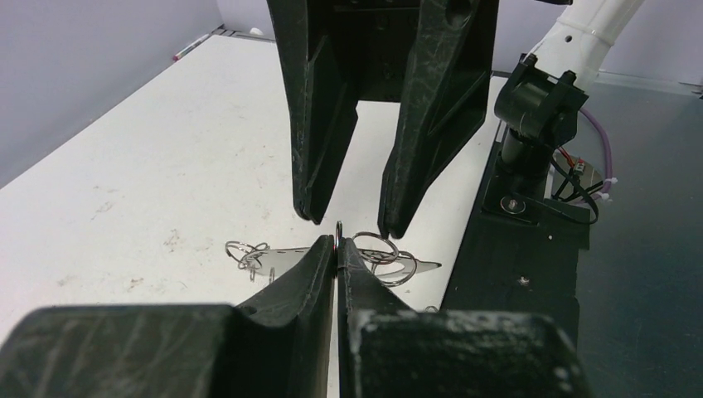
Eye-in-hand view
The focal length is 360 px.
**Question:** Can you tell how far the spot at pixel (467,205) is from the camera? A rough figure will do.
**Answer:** 47 centimeters

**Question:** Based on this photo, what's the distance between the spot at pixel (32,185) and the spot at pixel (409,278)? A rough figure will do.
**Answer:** 62 centimeters

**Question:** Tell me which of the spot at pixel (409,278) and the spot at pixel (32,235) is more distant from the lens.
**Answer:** the spot at pixel (32,235)

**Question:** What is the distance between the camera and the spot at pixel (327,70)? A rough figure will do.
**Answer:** 15 centimeters

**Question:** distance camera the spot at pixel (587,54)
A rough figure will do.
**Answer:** 36 centimeters

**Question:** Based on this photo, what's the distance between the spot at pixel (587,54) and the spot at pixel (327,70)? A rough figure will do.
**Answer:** 35 centimeters

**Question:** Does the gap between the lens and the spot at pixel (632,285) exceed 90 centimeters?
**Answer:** no

